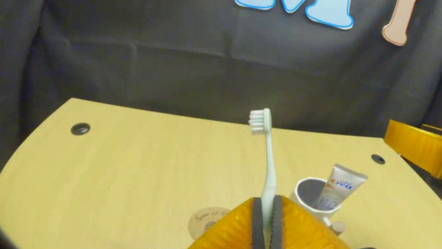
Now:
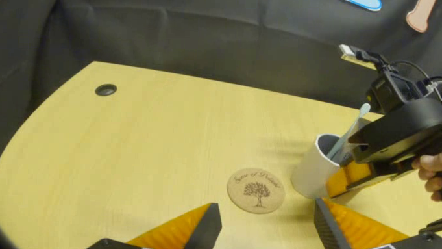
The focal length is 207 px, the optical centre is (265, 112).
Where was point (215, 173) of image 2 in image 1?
[178, 212]
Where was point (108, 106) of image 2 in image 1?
[82, 145]
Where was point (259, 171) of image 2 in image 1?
[220, 210]
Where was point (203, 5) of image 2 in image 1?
[170, 38]
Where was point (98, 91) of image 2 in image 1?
[73, 130]
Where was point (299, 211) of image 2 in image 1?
out of view
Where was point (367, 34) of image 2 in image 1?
[341, 55]
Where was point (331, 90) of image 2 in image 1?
[308, 115]
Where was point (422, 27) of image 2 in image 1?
[401, 40]
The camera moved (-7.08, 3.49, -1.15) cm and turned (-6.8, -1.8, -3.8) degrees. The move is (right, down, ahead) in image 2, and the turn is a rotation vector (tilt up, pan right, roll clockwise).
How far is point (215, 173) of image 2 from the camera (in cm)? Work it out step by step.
In image 1: (178, 212)
Lens distortion: too large to triangulate
Depth ~ 33.5 cm
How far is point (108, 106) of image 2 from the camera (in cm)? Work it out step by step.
In image 1: (82, 145)
Lens distortion: too large to triangulate
Depth ~ 37.6 cm
